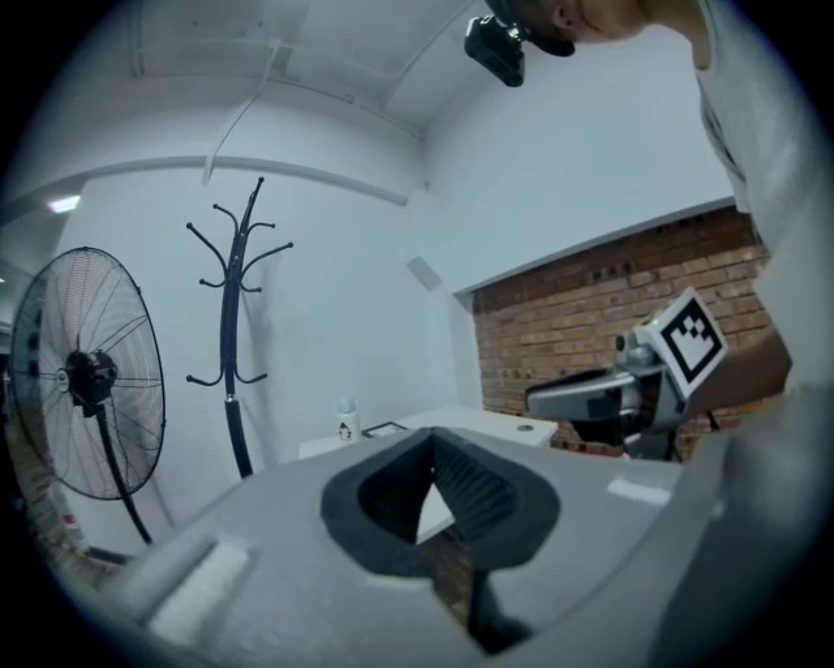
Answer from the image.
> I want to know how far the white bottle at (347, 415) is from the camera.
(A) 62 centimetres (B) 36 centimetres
A
